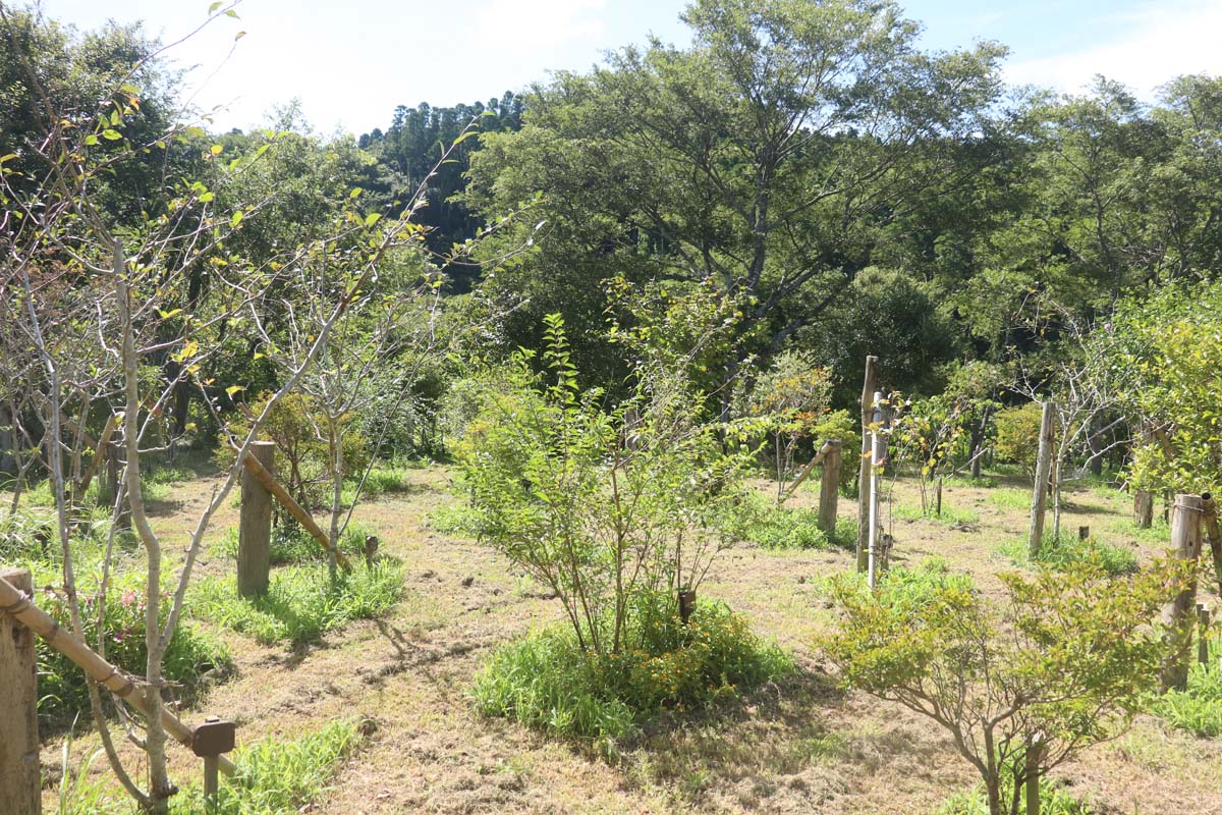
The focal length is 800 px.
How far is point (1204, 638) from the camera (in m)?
4.646
